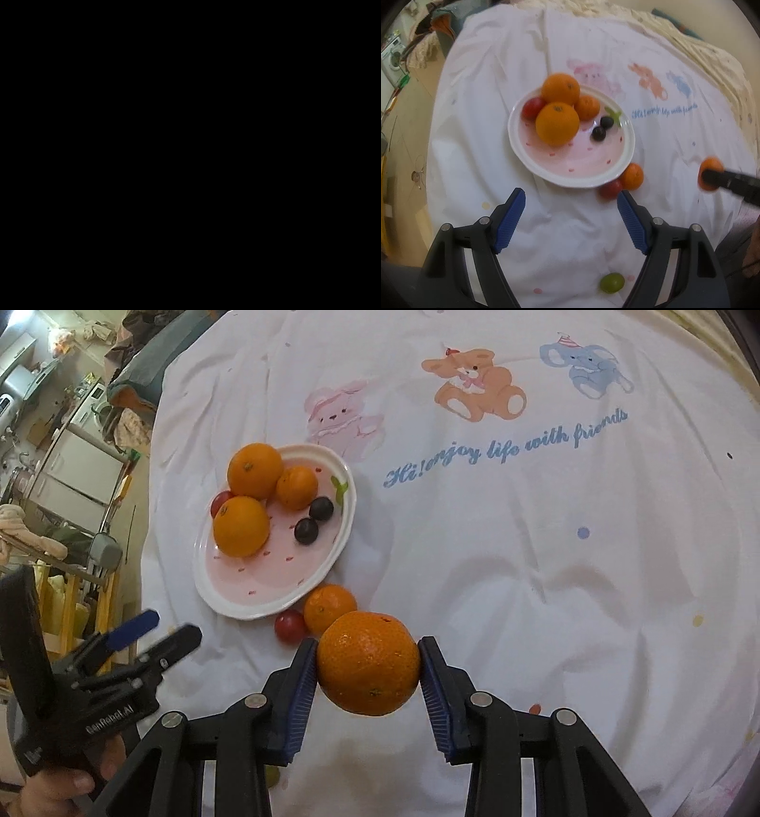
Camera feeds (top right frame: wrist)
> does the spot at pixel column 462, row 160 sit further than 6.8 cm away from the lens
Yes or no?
yes
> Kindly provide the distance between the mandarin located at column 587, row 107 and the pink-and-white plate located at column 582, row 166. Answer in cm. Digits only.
9.6
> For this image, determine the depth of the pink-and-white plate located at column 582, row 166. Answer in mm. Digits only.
211
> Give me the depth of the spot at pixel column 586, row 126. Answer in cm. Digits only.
24.6
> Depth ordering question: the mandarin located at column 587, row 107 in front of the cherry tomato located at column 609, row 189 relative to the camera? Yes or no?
no
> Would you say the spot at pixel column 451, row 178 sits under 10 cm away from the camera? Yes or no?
no
